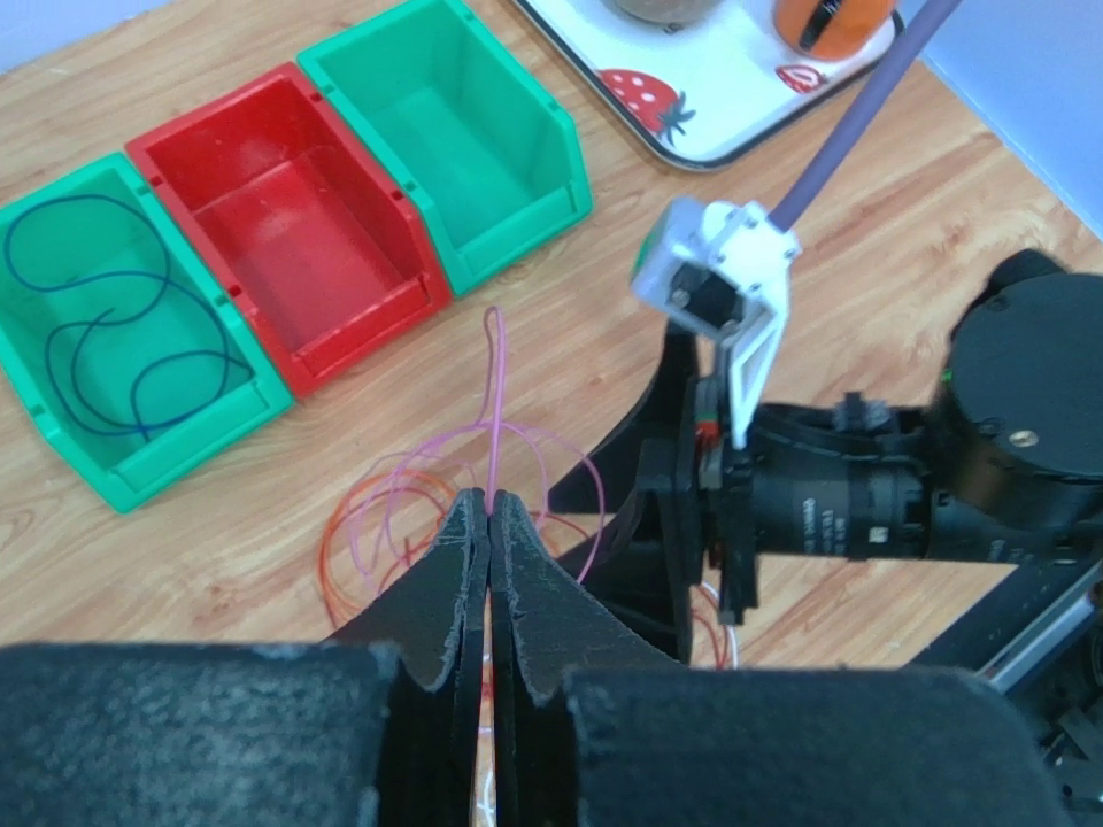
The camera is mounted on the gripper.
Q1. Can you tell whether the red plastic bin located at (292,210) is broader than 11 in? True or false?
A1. False

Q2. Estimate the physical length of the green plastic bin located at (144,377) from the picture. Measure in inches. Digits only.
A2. 7.3

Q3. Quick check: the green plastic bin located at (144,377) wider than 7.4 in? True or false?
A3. False

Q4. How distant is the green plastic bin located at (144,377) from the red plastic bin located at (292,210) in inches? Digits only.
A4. 6.1

